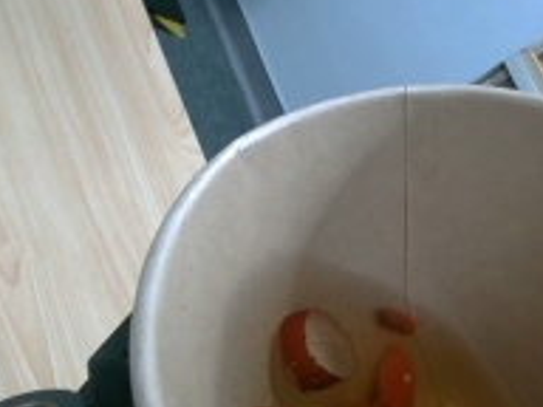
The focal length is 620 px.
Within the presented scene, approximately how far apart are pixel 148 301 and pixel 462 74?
149.3 cm

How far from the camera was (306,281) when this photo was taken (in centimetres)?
11.4

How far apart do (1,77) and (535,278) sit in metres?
0.40

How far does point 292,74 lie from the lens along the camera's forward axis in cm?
176.9

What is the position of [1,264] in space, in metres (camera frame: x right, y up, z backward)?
(-0.143, -0.034, -0.360)

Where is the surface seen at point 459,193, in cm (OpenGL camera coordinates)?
(3.5, 0.2, -11.0)

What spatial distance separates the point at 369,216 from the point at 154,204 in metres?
0.36

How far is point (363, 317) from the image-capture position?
126mm

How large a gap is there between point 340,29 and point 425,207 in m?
1.62

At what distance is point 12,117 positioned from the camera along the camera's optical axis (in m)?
0.42

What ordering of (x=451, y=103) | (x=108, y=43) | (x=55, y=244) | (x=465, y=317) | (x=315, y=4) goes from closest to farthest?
(x=451, y=103) → (x=465, y=317) → (x=55, y=244) → (x=108, y=43) → (x=315, y=4)

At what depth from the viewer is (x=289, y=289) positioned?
0.11m

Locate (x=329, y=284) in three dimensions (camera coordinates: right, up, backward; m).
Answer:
(0.011, -0.016, -0.118)

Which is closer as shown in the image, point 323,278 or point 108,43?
point 323,278

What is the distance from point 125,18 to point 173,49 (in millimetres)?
1177

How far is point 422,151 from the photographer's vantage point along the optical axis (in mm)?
105

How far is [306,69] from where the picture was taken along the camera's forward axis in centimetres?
173.5

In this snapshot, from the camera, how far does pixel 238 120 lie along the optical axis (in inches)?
68.49

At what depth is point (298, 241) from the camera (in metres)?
0.11

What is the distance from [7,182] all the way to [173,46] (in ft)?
4.51

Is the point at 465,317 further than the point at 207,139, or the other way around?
the point at 207,139

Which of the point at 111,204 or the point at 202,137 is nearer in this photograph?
the point at 111,204

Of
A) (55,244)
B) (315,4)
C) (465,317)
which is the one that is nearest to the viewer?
(465,317)
